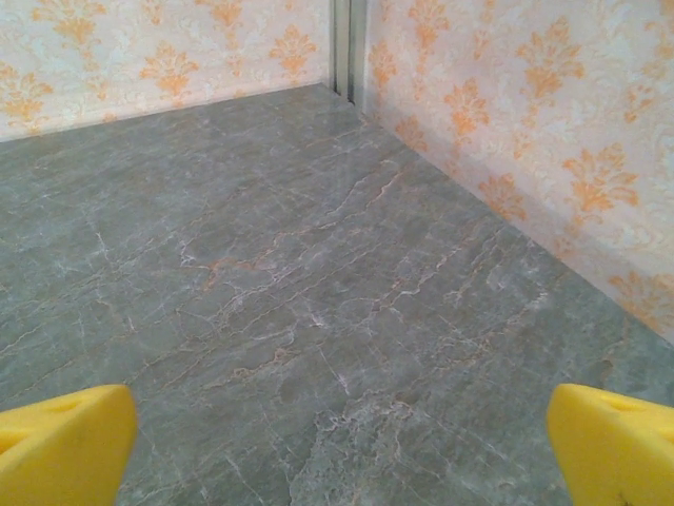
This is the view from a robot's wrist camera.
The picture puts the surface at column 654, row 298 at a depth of 28.2 centimetres.
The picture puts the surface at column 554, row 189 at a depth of 32.9 centimetres.
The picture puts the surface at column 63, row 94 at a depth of 40.5 centimetres.
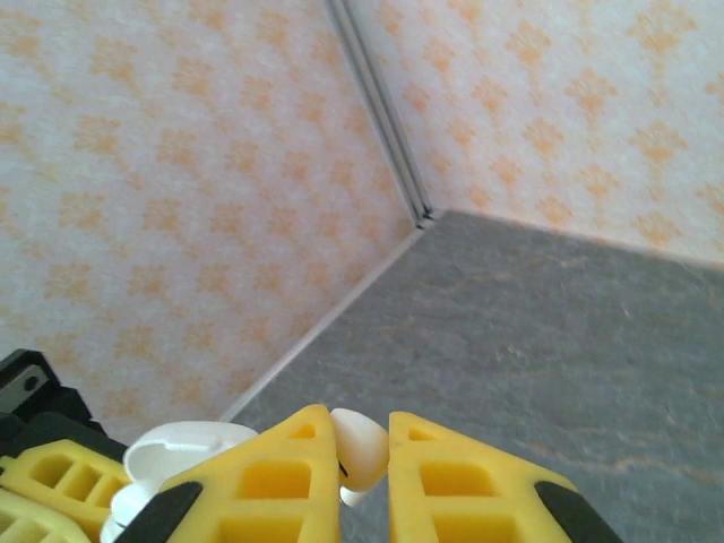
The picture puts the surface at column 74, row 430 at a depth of 15.7 centimetres.
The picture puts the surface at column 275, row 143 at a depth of 68.9 centimetres.
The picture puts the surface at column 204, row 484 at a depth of 6.3 centimetres.
